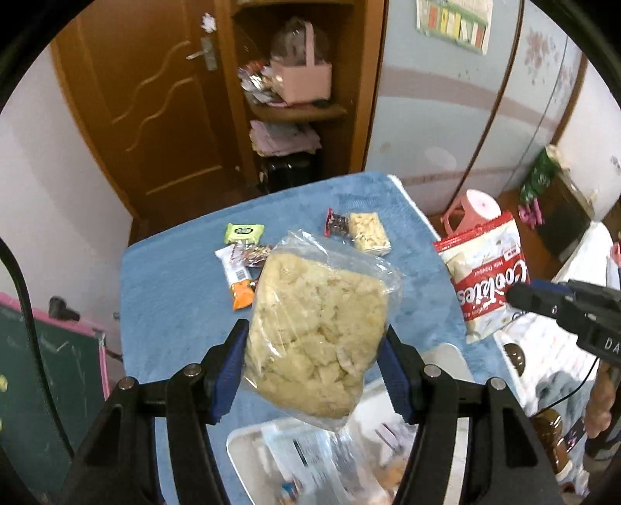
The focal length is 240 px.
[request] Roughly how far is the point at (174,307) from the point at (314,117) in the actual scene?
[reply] 69.7 centimetres
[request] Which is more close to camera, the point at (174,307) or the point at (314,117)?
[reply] The point at (174,307)
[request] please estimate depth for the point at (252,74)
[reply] 79.1 centimetres
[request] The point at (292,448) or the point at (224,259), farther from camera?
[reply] The point at (224,259)
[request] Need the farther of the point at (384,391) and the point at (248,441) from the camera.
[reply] The point at (384,391)
